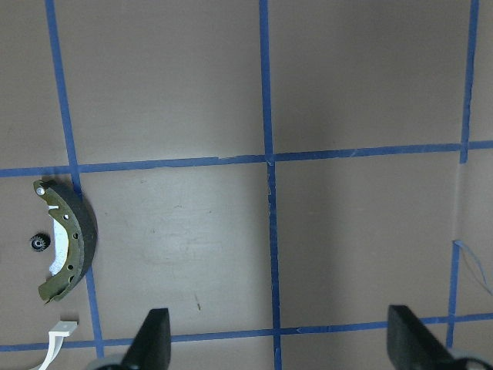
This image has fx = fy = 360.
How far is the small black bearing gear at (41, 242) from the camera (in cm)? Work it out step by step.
Physical size ≈ 2.3 cm
Endpoints: (30, 242), (49, 242)
Size in pixels = 49 − 30 = 19 px
Depth = focal length × physical size / size in pixels = 360 × 2.3 / 19 = 43.6 cm
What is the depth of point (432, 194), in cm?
46.3
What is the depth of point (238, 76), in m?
0.42
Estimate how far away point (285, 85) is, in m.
0.43
